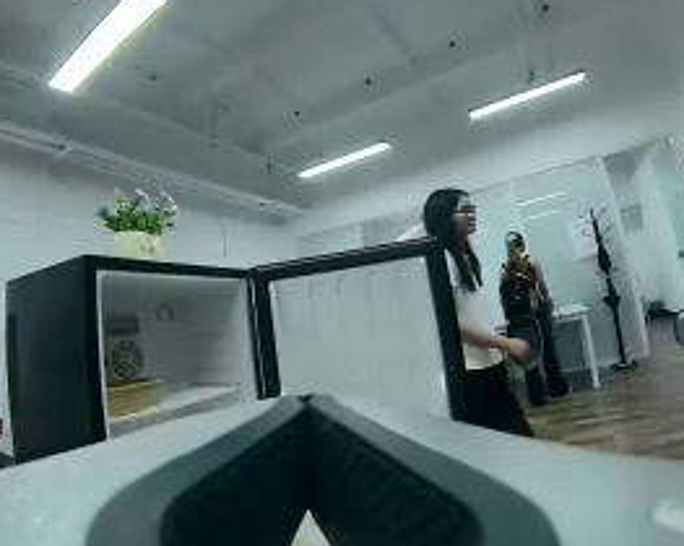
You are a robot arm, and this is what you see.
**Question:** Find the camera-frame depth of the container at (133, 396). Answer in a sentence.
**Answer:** Along the camera's viewing axis, the container at (133, 396) is 25.4 inches out.

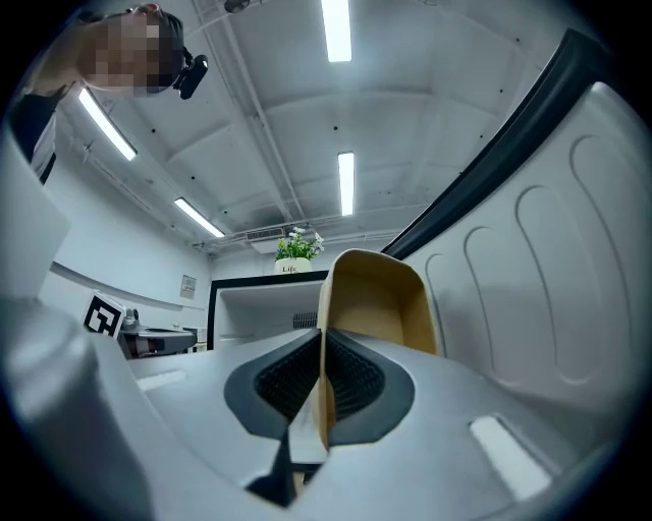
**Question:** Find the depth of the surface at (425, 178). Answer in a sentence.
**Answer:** Along the camera's viewing axis, the surface at (425, 178) is 96.2 inches out.

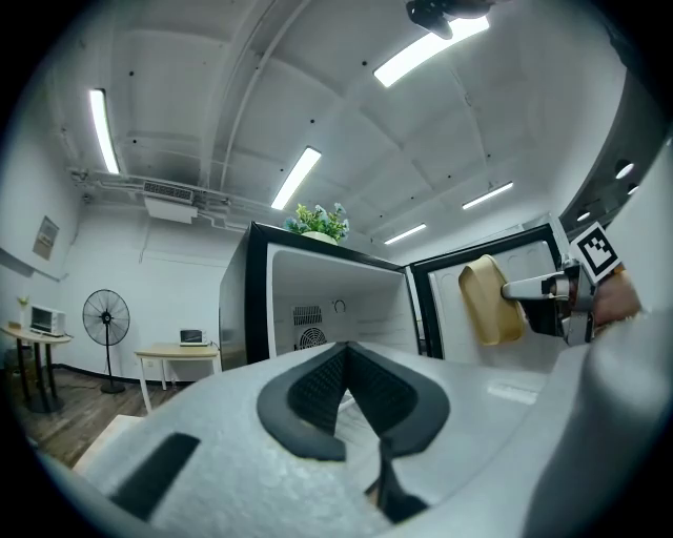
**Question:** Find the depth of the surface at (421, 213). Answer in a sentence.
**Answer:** Along the camera's viewing axis, the surface at (421, 213) is 136.5 inches out.

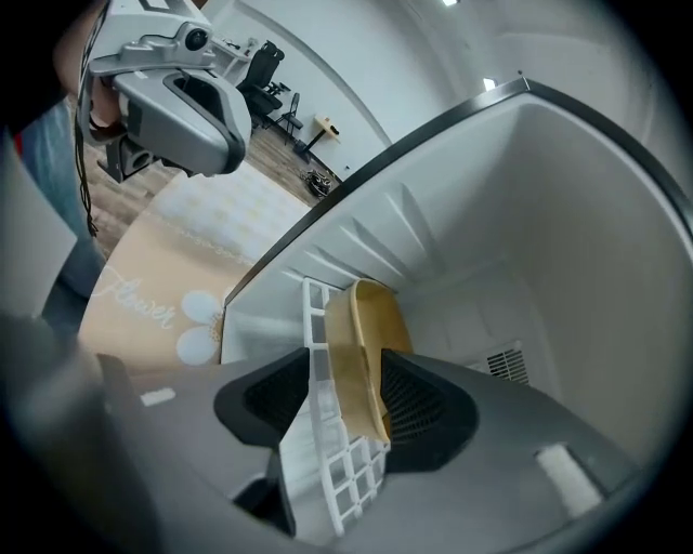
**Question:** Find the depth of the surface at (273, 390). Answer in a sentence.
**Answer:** Along the camera's viewing axis, the surface at (273, 390) is 2.4 inches out.

